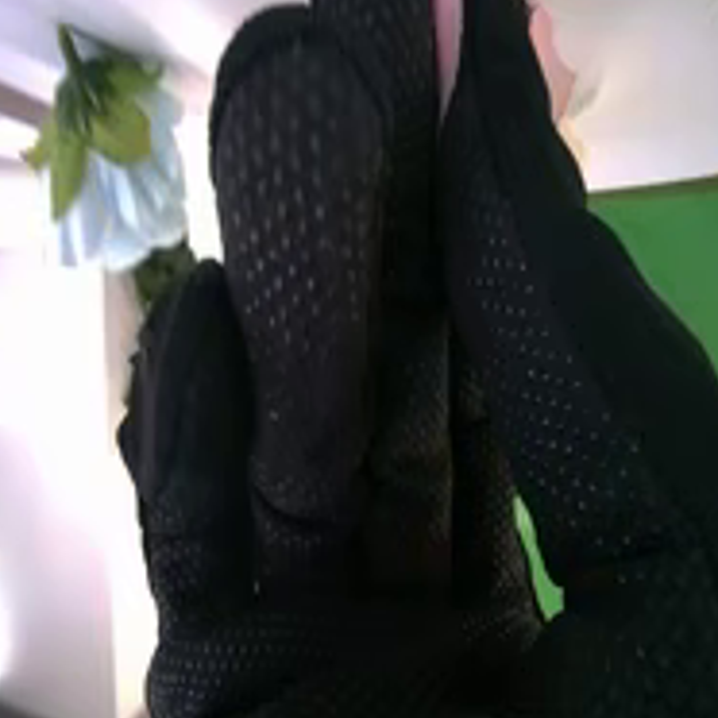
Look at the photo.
Q: How far into the scene is the pale blue flower seen at (133, 206), counting from the camera, in m? Answer in JSON.
A: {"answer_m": 0.12}
Q: Which of the surface at (106, 306) and the surface at (194, 5) is at the front, depth-wise? Answer in JSON.
A: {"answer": "surface at (194, 5)"}
Q: Does the surface at (67, 526) appear deeper in the image than the surface at (638, 121)? Answer in JSON.
A: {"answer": true}
